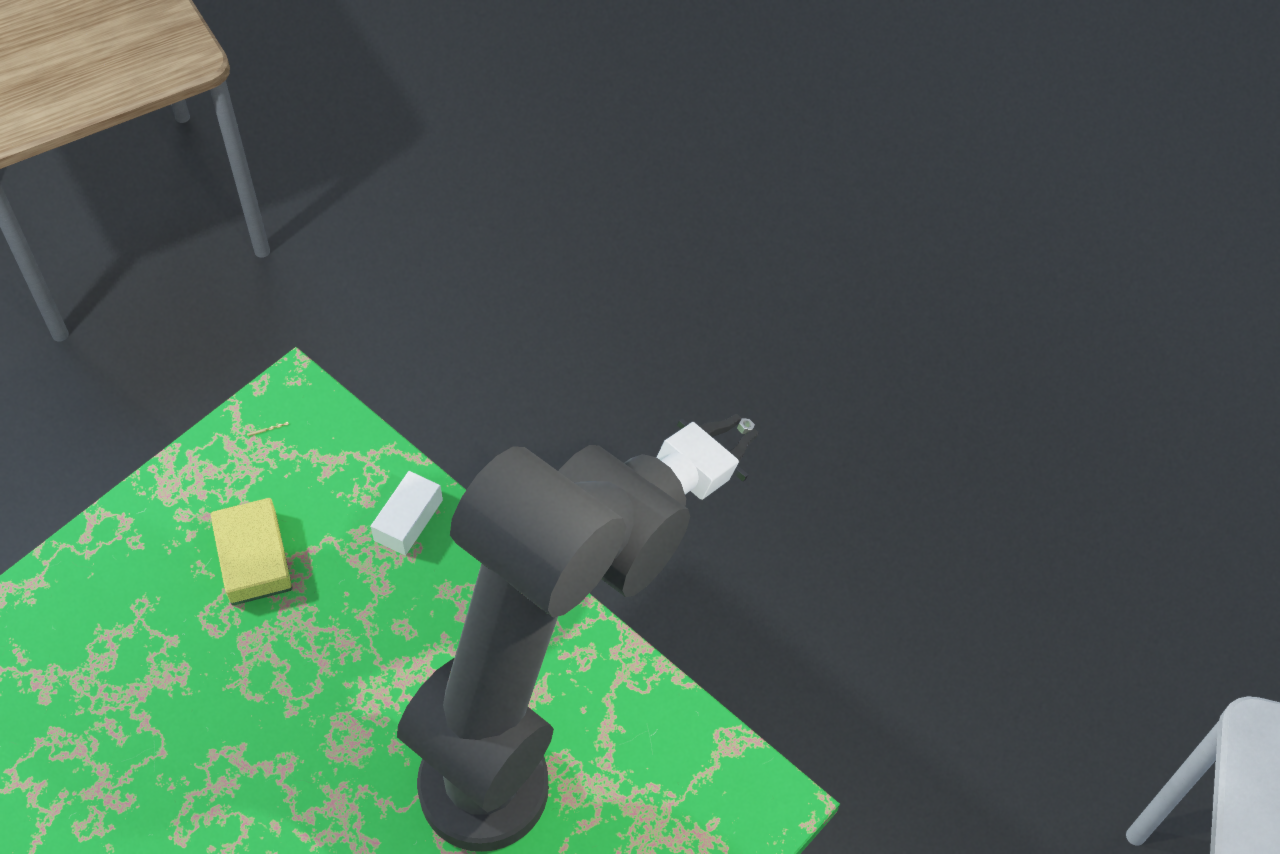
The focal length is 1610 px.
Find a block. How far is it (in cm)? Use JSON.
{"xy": [406, 513], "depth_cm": 189.4}
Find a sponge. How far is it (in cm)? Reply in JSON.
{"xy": [251, 551], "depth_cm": 186.2}
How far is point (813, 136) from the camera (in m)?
3.124
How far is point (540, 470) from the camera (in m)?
1.422
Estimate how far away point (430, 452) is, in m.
2.710
